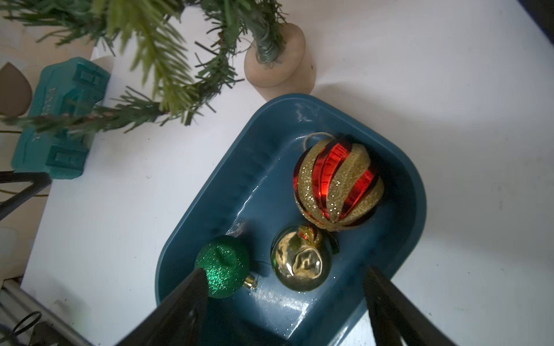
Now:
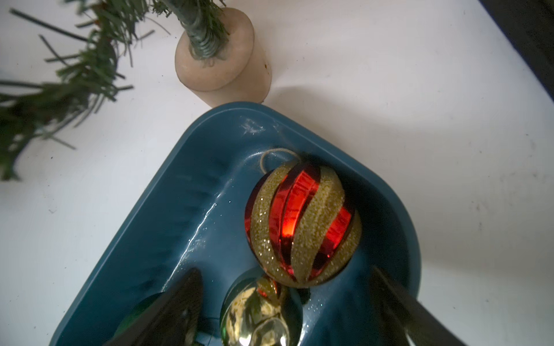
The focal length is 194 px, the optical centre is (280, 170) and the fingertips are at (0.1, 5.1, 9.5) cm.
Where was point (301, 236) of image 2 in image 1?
[333, 188]
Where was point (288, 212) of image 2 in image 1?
[324, 177]
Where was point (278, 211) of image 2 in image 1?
[317, 174]
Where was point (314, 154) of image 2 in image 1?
[349, 134]
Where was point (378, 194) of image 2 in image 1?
[399, 165]
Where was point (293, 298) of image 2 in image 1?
[326, 244]
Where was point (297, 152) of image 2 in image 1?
[334, 134]
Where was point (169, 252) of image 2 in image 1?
[231, 209]
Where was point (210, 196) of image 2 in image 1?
[262, 168]
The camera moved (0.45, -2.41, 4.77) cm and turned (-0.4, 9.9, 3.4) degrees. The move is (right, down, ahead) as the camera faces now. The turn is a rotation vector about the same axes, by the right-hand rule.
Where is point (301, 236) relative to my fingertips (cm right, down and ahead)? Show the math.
Same point in image 1: (333, 188)
Lens distortion: small
Without the rotation = (333, 188) rotated by (0.4, -9.9, -3.4) degrees = (299, 184)
Disparity in y = 184 - 236 = -52 px
Pixels from centre = 184 - 170 = 14 px
Depth = (focal length * move down - pixels from centre * move ahead) / disparity = (194 * (-2.41) - 14 * 4.77) / (-52) = (-467.54 - 66.78) / (-52) = -534.32 / (-52) = 10.3 cm
Right of the camera ≈ 1.1 cm
Down from the camera ≈ 3.3 cm
Offset = (right, down, depth) - fingertips = (1.1, 3.3, 10.3) - (0.1, 5.1, 9.5) = (1.0, -1.8, 0.8) cm
Would closing now pinch that exact spot? no
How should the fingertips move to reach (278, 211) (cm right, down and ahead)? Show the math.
Same point in image 1: (317, 174)
Lens distortion: small
Without the rotation = (317, 174) rotated by (0.4, -9.9, -3.4) degrees = (283, 171)
Disparity in y = 171 - 211 = -40 px
Pixels from centre = 171 - 170 = 1 px
Depth = (focal length * move down - pixels from centre * move ahead) / disparity = (194 * (-2.41) - 1 * 4.77) / (-40) = (-467.54 - 4.77) / (-40) = -472.31 / (-40) = 11.8 cm
Right of the camera = (x - centre x) * depth / focal length = (278 - 280) * 11.8 / 194 = -0.1 cm
Down from the camera = (y - centre y) * depth / focal length = (211 - 170) * 11.8 / 194 = 2.5 cm
Offset = (right, down, depth) - fingertips = (-0.1, 2.5, 11.8) - (0.1, 5.1, 9.5) = (-0.2, -2.6, 2.3) cm
Would closing now pinch that exact spot? no
